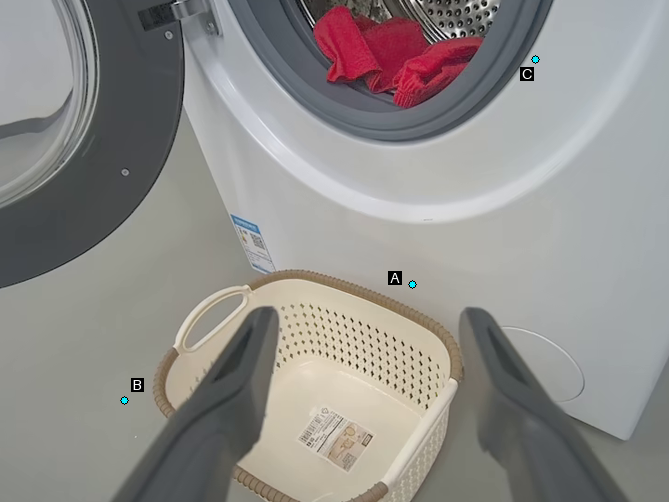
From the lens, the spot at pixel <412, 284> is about 49 cm away.
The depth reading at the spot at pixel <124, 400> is 61 cm.
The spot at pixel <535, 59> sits 29 cm from the camera.
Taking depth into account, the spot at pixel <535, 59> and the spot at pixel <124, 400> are 61 cm apart.
